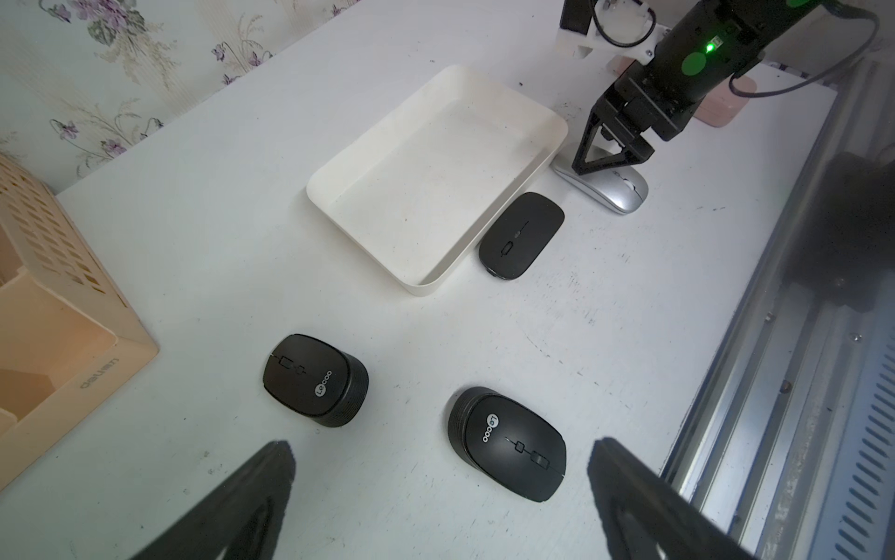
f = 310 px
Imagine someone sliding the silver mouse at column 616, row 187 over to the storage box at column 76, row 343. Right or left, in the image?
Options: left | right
left
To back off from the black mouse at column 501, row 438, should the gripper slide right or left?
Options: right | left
left
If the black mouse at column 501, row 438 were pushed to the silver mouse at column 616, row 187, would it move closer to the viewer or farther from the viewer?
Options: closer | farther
farther
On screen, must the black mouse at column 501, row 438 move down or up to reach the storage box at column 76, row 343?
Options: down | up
up
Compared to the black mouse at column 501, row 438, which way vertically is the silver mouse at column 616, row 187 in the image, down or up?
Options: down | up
up
